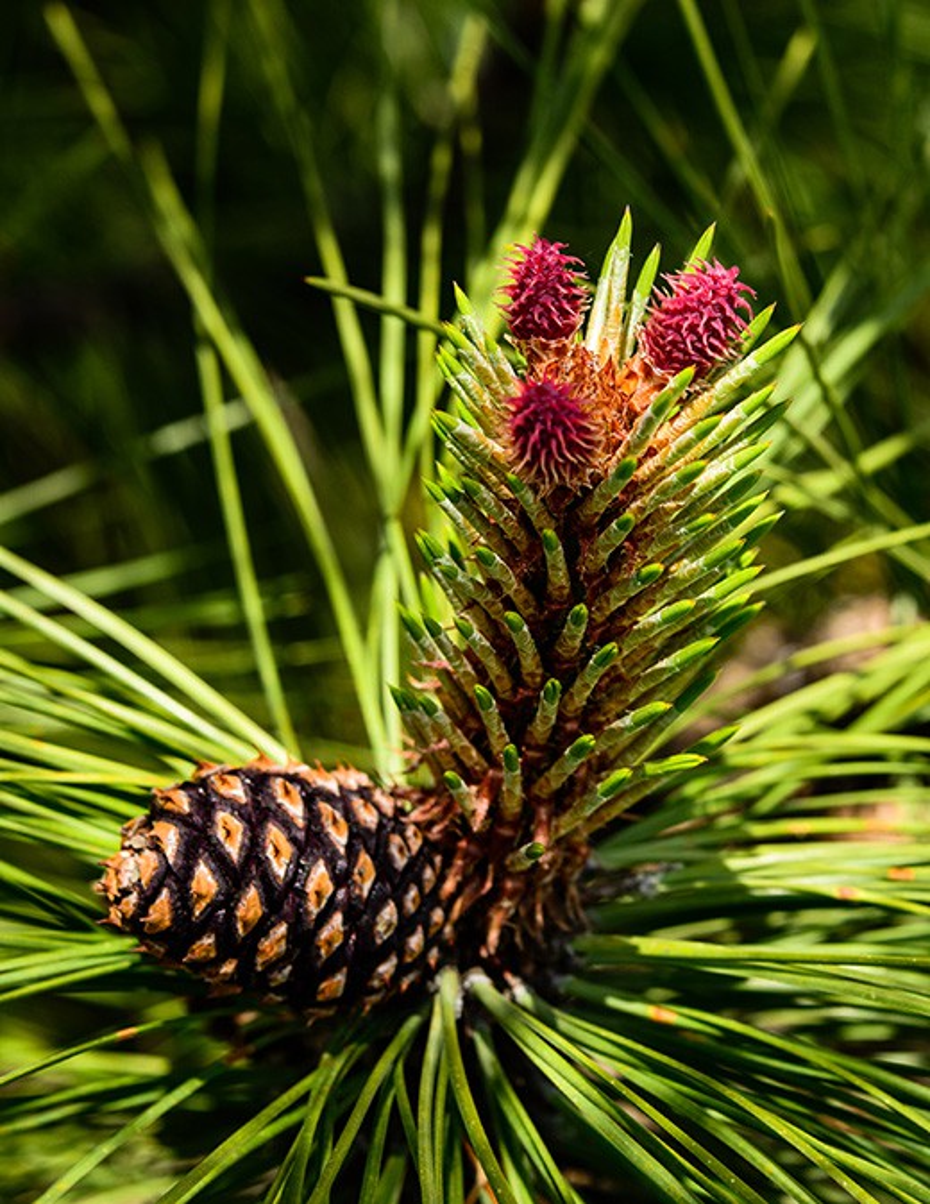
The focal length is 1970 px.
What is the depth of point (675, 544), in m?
0.273
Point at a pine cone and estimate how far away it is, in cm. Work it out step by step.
Location: (281, 884)
Edge pixels: (109, 859), (446, 916)
Size in the image = sqrt((446 - 109)^2 + (916 - 859)^2) = 342 px
True size: about 4.9 cm
Distance = focal length * true size / size in the image = 1970 * 4.9 / 342 = 28.2 cm
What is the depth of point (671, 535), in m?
0.271
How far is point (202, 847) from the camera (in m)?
0.278
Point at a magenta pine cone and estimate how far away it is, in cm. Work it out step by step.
Location: (696, 321)
Edge pixels: (653, 371), (737, 269)
Size in the image = sqrt((737 - 653)^2 + (371 - 269)^2) = 132 px
True size: about 1.8 cm
Distance = focal length * true size / size in the image = 1970 * 1.8 / 132 = 26.9 cm
